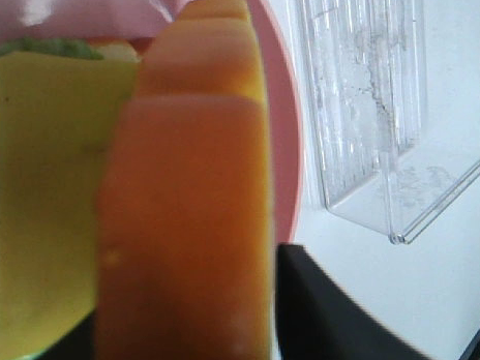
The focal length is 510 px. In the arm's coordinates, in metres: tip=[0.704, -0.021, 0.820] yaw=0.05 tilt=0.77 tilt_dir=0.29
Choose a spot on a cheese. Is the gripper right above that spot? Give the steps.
Cheese: pixel (48, 182)
Spot straight below the gripper: (52, 200)
Gap right in the image ~ -0.016 m
Gap up in the image ~ 0.016 m
Image right, in the arm's axes = (cos(yaw), sin(yaw)) = (cos(0.05), sin(0.05)) = (0.999, 0.050)
Image up, in the arm's axes = (-sin(yaw), cos(yaw)) = (-0.050, 0.999)
Move = gap right * image right + gap up * image up = -0.016 * (0.999, 0.050) + 0.016 * (-0.050, 0.999) = (-0.017, 0.015) m
Target = tip + move = (0.704, -0.021) + (-0.017, 0.015) = (0.687, -0.006) m
Distance to move = sqrt((-0.017)**2 + 0.015**2) = 0.023 m
Lined up (within 0.02 m)? 0.023 >= 0.02, so no
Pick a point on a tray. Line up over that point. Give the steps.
Tray: pixel (388, 78)
Spot straight below the gripper: (52, 200)
Gap right in the image ~ 0.236 m
Gap up in the image ~ 0.035 m
Image right, in the arm's axes = (cos(yaw), sin(yaw)) = (cos(0.05), sin(0.05)) = (0.999, 0.050)
Image up, in the arm's axes = (-sin(yaw), cos(yaw)) = (-0.050, 0.999)
Move = gap right * image right + gap up * image up = 0.236 * (0.999, 0.050) + 0.035 * (-0.050, 0.999) = (0.234, 0.047) m
Target = tip + move = (0.704, -0.021) + (0.234, 0.047) = (0.938, 0.026) m
Distance to move = sqrt(0.234**2 + 0.047**2) = 0.239 m
Lined up before the move (within 0.02 m)? 0.239 >= 0.02, so no
